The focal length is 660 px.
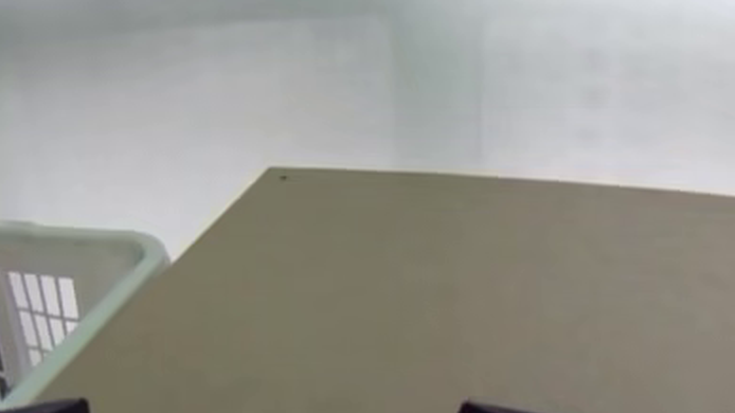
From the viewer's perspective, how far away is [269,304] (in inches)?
14.87

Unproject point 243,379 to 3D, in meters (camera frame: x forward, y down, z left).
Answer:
(0.311, 0.086, 0.060)

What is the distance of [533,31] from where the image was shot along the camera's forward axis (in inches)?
21.85

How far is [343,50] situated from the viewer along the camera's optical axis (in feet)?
1.944

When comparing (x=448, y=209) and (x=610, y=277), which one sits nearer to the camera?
(x=610, y=277)

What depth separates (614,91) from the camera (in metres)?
0.561

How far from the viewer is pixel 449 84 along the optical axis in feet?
1.934

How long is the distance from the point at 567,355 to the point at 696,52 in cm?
35.8

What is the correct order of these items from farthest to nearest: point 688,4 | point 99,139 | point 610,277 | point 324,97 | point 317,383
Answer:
1. point 99,139
2. point 324,97
3. point 688,4
4. point 610,277
5. point 317,383

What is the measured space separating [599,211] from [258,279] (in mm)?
262

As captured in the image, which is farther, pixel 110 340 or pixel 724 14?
pixel 724 14

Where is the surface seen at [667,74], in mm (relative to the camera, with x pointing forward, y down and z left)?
(543, -121, -275)

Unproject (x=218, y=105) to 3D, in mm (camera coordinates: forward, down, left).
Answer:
(634, -102, 146)

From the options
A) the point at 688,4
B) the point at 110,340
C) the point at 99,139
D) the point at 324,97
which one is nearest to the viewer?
the point at 110,340

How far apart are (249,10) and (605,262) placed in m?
0.389

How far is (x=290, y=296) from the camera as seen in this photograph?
0.386m

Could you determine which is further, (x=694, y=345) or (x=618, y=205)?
(x=618, y=205)

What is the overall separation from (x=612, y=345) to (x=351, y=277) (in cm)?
16.5

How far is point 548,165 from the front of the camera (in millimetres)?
601

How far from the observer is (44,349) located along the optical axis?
54.1 centimetres

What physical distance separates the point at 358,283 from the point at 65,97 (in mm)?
452

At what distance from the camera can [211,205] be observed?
68.1 cm

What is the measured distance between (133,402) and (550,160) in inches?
17.34
